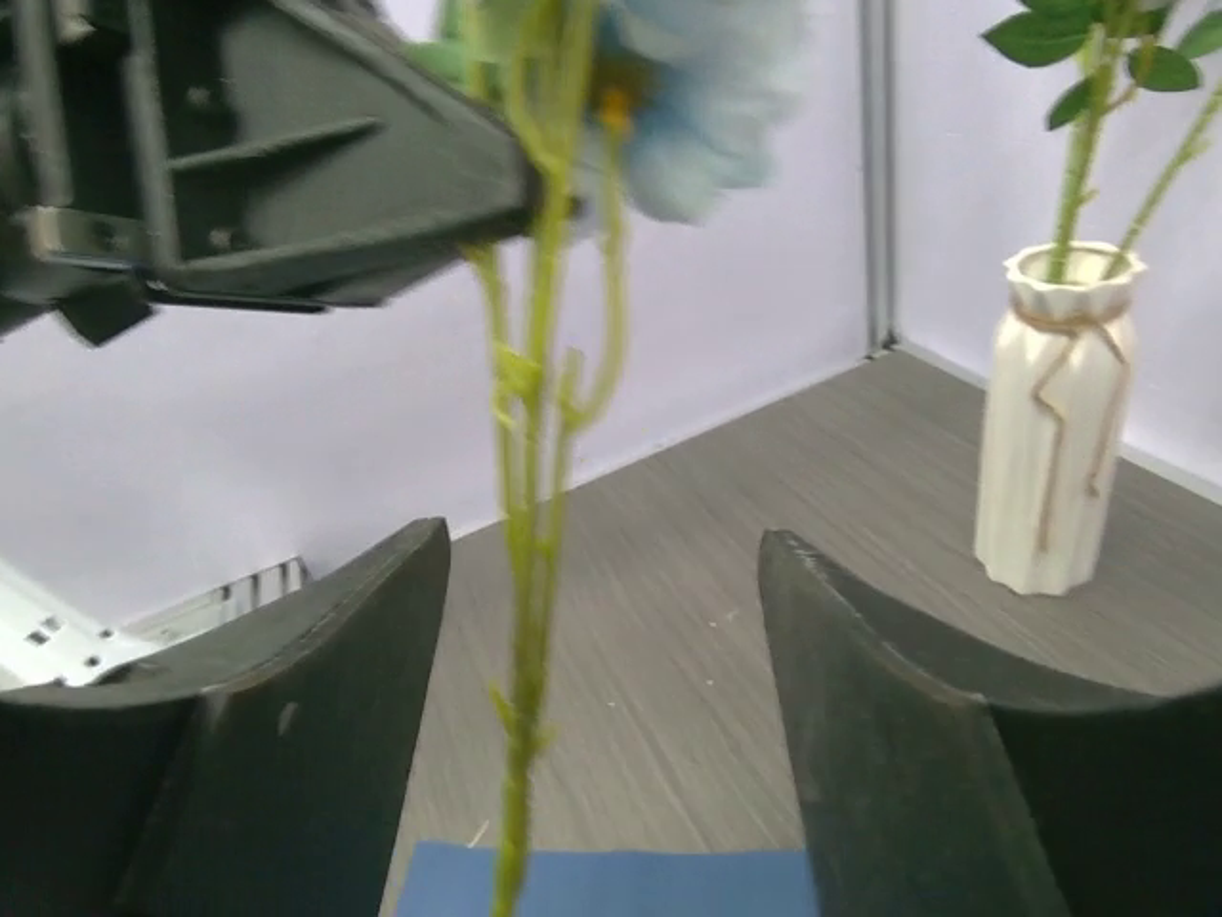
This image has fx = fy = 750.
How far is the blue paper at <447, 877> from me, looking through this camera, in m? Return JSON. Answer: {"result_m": 0.457}
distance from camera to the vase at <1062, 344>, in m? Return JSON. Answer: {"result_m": 0.431}
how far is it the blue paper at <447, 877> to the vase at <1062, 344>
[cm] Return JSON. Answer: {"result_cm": 48.8}
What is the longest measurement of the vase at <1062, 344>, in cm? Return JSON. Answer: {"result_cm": 24.2}
